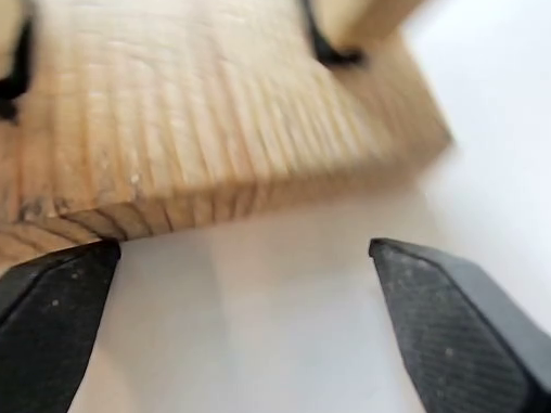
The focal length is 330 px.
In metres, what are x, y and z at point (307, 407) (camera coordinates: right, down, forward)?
(0.009, 0.054, 0.086)

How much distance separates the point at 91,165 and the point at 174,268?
0.118 feet

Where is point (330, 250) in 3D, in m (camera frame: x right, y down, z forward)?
(0.017, 0.014, 0.105)

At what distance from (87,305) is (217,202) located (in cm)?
4.0

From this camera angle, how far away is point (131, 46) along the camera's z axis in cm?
9.0

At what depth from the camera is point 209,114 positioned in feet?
0.284

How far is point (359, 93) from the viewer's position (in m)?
0.100

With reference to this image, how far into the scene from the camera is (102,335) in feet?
0.278

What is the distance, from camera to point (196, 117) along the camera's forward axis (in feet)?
0.280

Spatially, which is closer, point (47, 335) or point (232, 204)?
point (47, 335)

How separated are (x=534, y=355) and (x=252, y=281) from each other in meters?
0.065

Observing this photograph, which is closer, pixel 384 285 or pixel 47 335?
pixel 47 335

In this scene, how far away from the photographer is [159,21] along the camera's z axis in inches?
3.71

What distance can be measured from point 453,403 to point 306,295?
0.044m

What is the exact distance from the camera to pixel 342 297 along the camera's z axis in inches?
3.93

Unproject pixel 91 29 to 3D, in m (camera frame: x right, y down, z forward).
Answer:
(-0.049, -0.047, 0.089)

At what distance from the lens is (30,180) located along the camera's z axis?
74 millimetres

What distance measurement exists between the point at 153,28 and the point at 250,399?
4.11 inches

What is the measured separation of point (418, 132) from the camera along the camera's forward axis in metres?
0.100

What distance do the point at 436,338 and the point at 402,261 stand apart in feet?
0.063

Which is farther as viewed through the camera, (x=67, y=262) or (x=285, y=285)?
(x=285, y=285)
